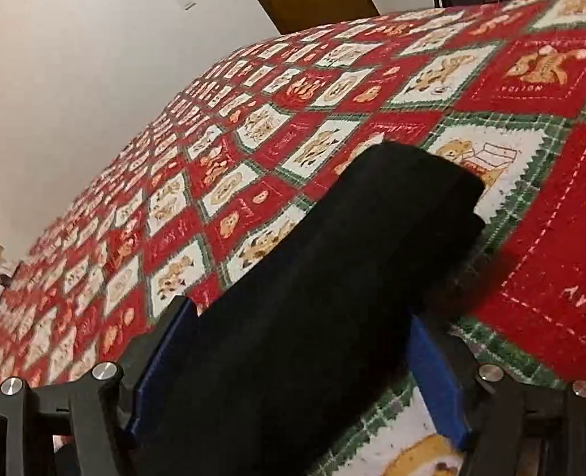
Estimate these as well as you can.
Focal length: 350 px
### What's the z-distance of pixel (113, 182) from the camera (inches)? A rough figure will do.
38 inches, roughly.

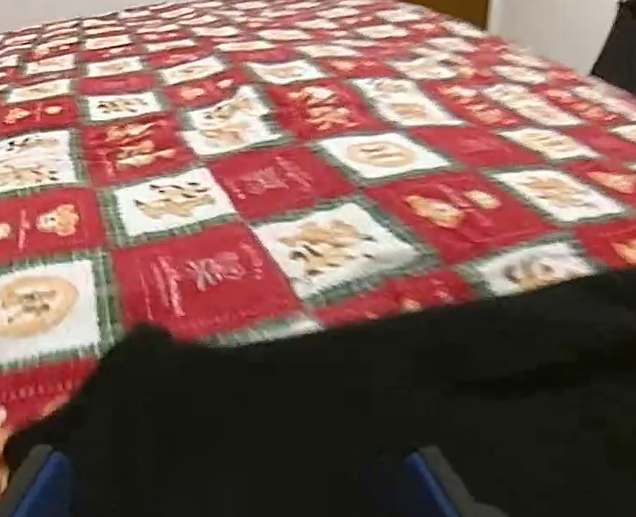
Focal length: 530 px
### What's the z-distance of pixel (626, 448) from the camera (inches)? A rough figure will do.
6 inches, roughly.

